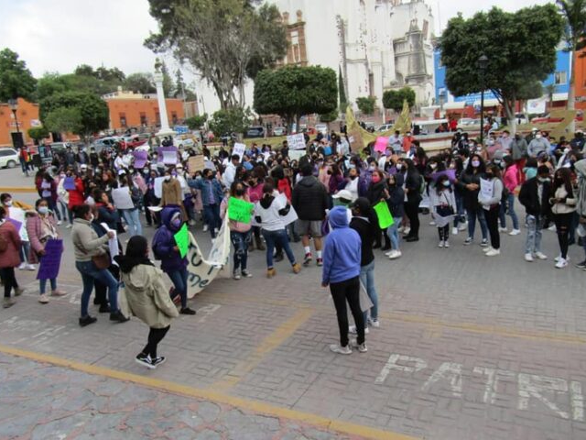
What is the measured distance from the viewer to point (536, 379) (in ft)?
15.9

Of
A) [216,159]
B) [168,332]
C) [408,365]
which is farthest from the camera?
[216,159]

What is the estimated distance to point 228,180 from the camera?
12.3 metres

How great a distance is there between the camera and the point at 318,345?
5.96 meters

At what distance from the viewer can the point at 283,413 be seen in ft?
15.2

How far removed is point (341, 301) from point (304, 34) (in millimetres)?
66395

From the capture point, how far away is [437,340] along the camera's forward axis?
5.80 m

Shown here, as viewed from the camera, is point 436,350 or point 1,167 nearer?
point 436,350

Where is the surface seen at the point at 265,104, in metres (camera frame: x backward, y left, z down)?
(-38.87, 2.14, -9.22)

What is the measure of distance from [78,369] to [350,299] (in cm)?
334

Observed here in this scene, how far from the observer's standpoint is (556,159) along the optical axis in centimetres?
1283

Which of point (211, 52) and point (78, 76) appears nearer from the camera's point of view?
point (211, 52)

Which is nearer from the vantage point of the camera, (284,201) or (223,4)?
(284,201)

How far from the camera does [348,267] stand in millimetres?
5324

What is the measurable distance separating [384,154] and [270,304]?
776 cm

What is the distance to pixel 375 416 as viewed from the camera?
4466 millimetres

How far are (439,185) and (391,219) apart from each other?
192cm

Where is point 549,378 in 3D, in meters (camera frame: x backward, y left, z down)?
(-4.84, -2.58, 1.58)

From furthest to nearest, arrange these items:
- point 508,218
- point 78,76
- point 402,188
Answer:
point 78,76
point 508,218
point 402,188

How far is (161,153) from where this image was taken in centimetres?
1551

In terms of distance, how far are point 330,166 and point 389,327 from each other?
213 inches

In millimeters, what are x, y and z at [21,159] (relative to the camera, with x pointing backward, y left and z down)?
(-29026, 15958, -3582)

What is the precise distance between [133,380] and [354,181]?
5966mm
